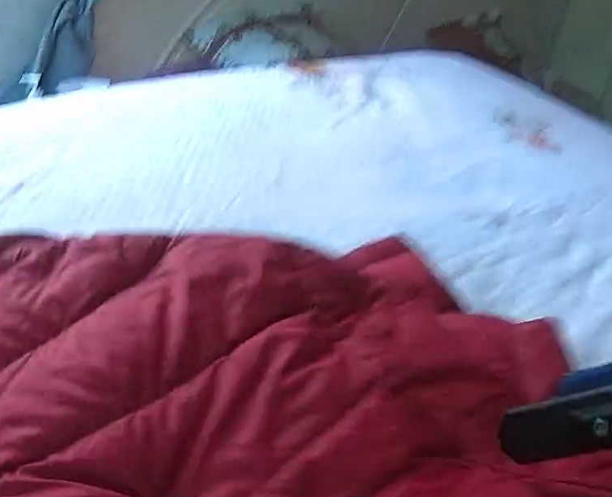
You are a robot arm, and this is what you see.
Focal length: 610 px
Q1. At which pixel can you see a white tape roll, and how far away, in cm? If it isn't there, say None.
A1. None

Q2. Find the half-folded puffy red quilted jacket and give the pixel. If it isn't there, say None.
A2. 211,389

